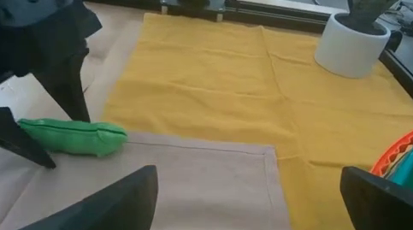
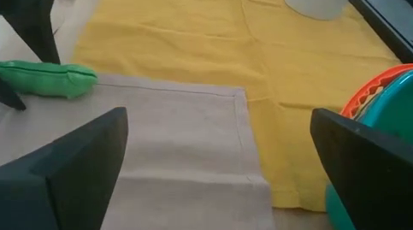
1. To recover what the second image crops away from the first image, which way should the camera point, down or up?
up
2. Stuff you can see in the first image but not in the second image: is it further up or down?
up
